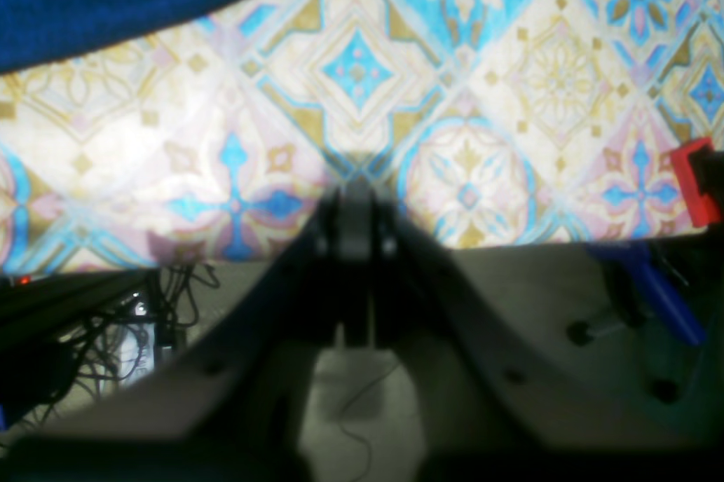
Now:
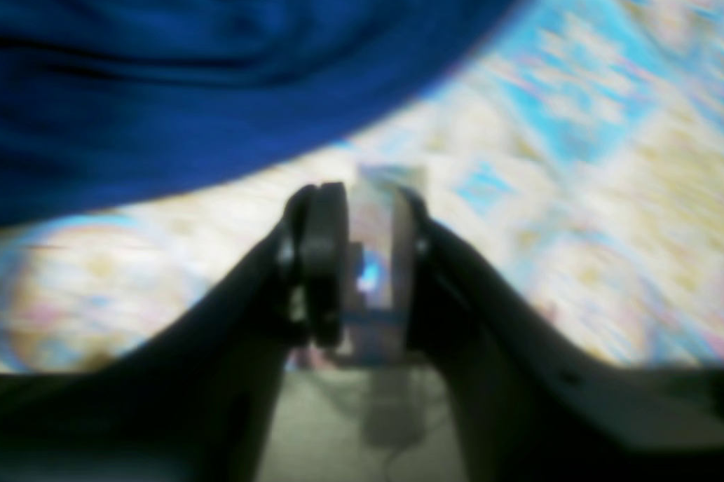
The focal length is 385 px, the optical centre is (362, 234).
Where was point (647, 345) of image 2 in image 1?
[526, 225]
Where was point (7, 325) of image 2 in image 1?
out of view
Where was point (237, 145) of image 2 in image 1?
[65, 15]
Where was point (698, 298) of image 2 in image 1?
[575, 180]
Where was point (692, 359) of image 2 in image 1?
[569, 236]
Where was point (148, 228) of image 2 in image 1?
out of view
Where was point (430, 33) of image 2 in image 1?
out of view
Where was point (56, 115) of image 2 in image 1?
out of view
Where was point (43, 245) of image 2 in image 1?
out of view
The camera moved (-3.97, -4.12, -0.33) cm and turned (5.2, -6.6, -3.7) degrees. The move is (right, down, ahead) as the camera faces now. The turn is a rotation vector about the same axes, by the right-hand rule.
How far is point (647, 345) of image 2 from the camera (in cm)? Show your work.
In image 1: (526, 225)
Lens distortion: small
With the camera's turn undone = (526, 225) rotated by (-5.2, 6.6, 3.7) degrees = (581, 273)
Disparity in y = 273 − 345 = -72 px
Pixels from centre = 273 − 234 = 39 px
Depth = (focal length × move down − pixels from centre × move ahead) / disparity = (385 × (-4.12) − 39 × (-0.33)) / (-72) = (-1586.2 − (-12.87)) / (-72) = -1573.33 / (-72) = 21.9 cm
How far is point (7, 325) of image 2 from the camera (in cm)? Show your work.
In image 1: out of view, so can't triangulate
Estimated depth ≈ 16.7 cm
